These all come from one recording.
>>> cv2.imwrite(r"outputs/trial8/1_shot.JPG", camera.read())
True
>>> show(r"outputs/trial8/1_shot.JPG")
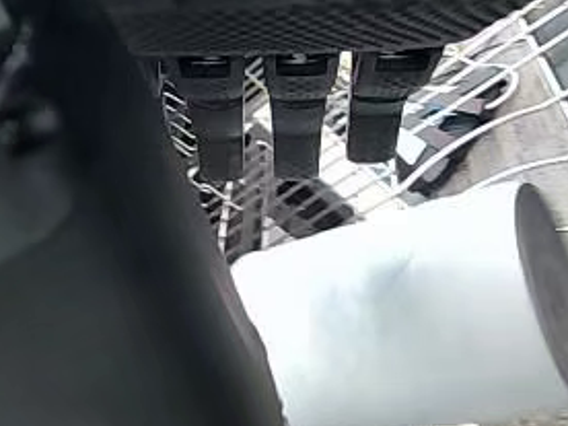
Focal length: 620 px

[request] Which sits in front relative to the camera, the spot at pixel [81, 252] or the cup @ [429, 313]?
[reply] spot at pixel [81, 252]
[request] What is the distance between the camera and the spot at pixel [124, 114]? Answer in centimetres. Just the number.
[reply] 5.7
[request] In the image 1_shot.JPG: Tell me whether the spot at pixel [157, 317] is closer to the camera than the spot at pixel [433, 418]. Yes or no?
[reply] yes
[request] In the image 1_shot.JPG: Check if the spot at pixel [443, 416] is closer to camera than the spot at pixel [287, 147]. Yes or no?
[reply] no
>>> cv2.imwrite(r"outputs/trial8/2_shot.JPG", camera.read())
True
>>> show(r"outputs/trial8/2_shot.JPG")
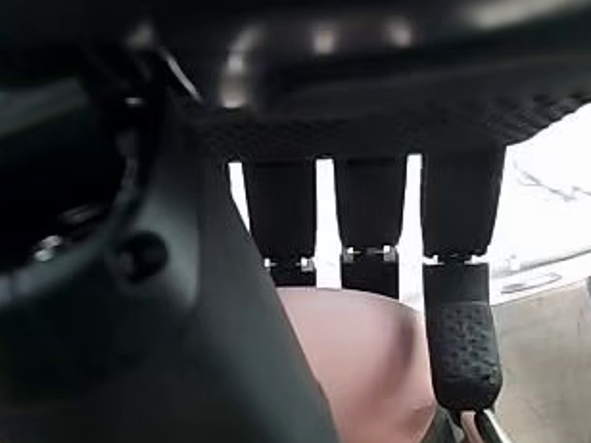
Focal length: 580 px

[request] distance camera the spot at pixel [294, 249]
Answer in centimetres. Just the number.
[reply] 13.8
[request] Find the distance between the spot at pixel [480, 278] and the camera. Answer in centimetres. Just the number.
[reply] 13.3
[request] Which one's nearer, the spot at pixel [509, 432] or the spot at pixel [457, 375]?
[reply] spot at pixel [457, 375]
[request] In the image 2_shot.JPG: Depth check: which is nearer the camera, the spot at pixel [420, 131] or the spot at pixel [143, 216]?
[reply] spot at pixel [143, 216]
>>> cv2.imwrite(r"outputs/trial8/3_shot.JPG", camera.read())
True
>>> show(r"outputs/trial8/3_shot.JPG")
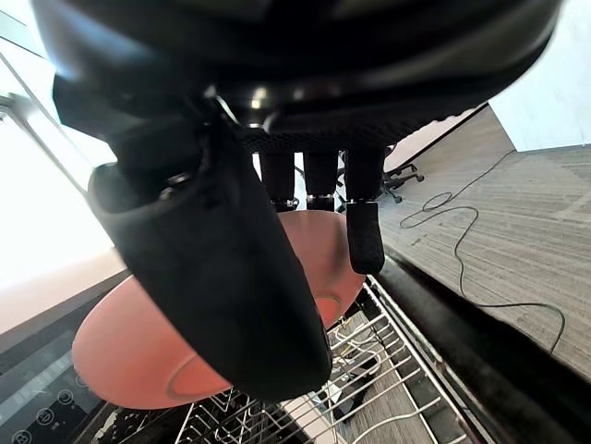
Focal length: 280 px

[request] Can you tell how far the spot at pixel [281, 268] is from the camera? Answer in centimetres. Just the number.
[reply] 6.0
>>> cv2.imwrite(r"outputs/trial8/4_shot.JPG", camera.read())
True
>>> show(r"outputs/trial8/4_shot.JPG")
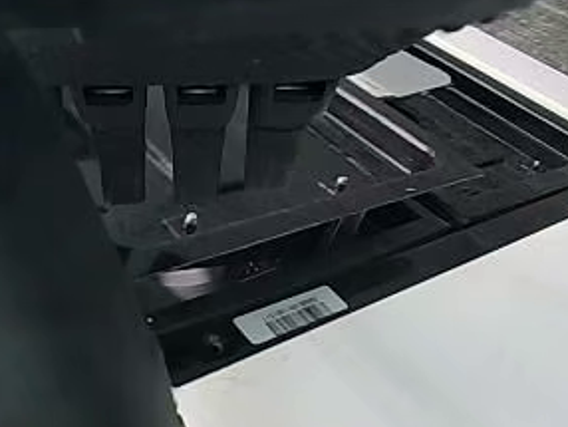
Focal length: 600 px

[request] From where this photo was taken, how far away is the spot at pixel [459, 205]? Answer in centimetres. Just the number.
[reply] 36.7
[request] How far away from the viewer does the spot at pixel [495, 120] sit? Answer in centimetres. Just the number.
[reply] 48.0
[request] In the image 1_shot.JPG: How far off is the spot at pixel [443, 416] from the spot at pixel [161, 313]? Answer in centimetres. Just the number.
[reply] 14.3
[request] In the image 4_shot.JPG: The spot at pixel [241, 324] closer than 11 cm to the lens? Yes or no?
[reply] no
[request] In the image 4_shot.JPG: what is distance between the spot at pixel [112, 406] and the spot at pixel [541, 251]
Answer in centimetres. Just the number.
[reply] 32.7
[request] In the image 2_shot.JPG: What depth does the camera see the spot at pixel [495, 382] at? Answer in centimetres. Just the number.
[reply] 12.0
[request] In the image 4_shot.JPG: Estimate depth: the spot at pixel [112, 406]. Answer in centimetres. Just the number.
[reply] 5.8
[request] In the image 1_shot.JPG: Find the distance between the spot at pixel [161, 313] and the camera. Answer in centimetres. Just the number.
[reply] 6.0
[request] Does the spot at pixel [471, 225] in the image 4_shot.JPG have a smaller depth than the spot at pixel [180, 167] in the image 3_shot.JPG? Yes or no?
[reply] no
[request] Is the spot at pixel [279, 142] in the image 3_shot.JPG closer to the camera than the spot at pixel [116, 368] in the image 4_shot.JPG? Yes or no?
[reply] no
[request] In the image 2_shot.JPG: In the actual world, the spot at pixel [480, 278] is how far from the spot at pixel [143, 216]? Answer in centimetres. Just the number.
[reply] 10.2
